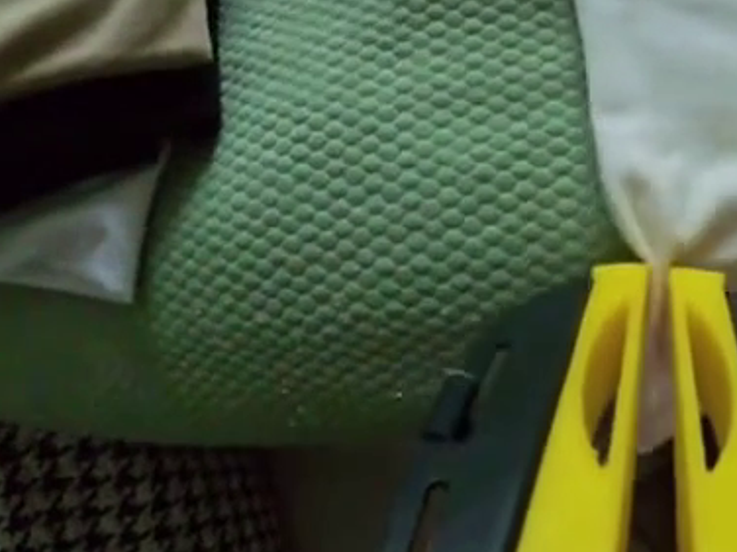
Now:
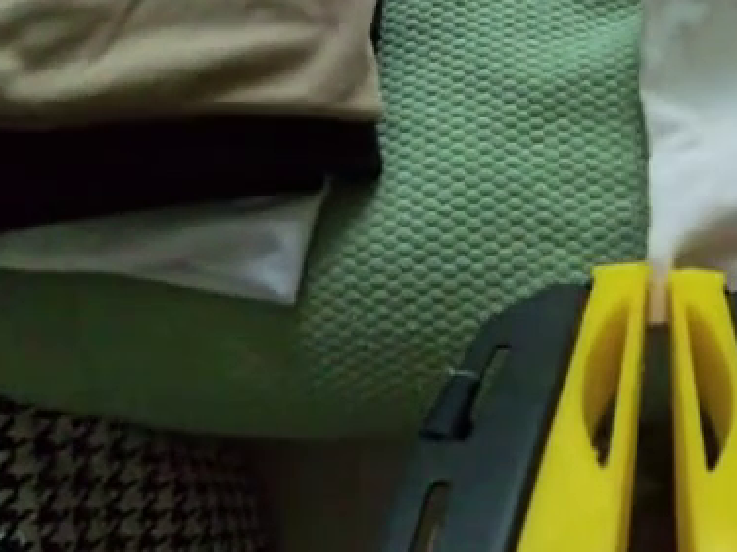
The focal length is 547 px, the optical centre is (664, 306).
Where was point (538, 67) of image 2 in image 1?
out of view
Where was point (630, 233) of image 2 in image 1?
[529, 170]
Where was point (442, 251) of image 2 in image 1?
[282, 219]
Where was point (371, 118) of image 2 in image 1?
[196, 61]
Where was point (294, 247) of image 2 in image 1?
[124, 233]
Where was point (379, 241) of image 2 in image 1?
[215, 214]
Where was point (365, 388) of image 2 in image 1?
[231, 393]
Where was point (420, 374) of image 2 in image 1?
[285, 374]
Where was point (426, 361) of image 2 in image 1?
[286, 358]
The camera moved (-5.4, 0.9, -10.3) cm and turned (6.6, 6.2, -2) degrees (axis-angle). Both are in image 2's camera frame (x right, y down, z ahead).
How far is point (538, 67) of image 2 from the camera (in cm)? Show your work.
Same point in image 1: out of view, so can't triangulate
Depth ≈ 30.5 cm
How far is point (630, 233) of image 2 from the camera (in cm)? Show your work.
Same point in image 1: (529, 170)
Lens distortion: small
Corrected for the turn = (529, 170) rotated by (-6.6, -6.2, 2) degrees = (472, 226)
Shift in x = 472 - 630 = -158 px
Pixels from centre = 472 - 664 = -192 px
Depth = (focal length × move right - pixels from centre × move ahead) / shift = (547 × (-5.4) - (-192) × (-10.3)) / (-158) = (-2953.8 - 1977.6) / (-158) = -4931.4 / (-158) = 31.2 cm
